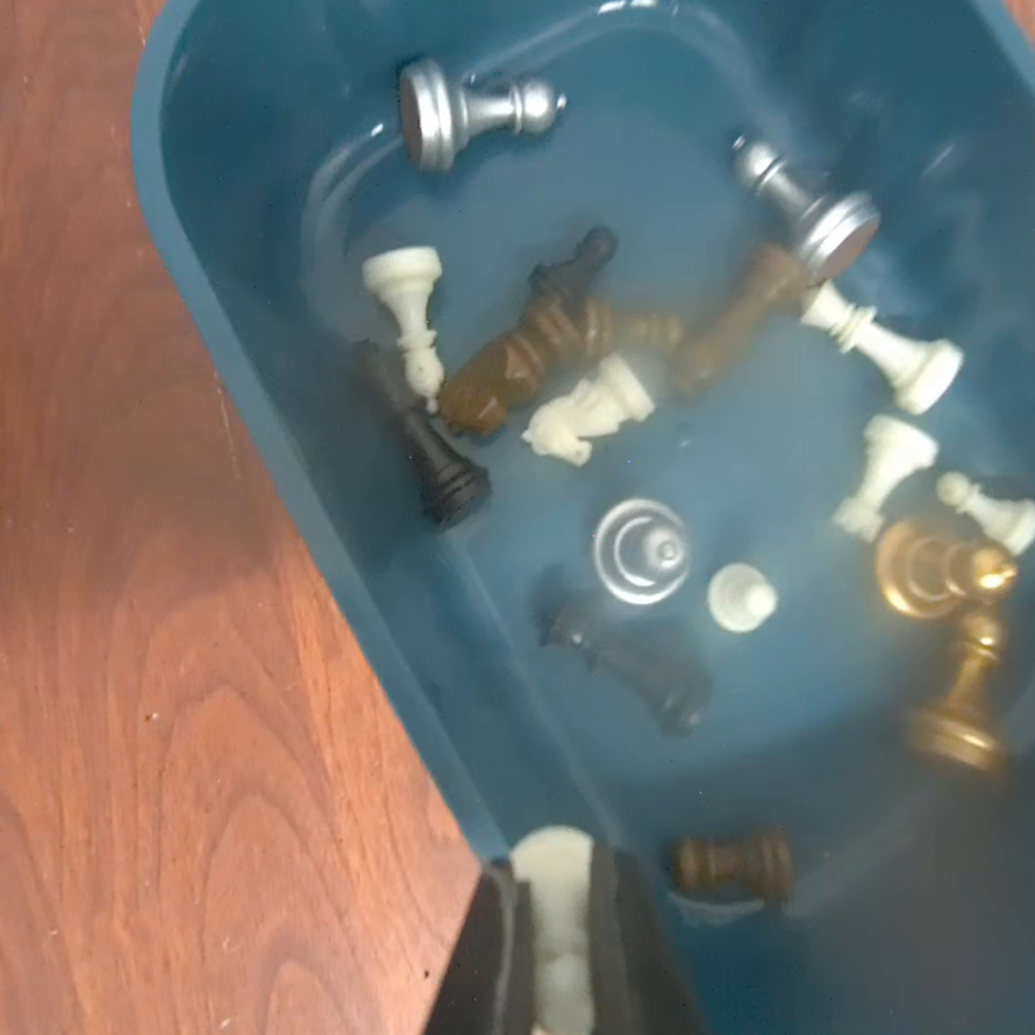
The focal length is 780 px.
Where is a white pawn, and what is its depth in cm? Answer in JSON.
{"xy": [920, 365], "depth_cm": 20.3}
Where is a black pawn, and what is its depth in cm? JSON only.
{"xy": [455, 482], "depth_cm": 19.3}
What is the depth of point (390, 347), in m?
0.203
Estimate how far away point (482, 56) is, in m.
0.216
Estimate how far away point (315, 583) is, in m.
0.204
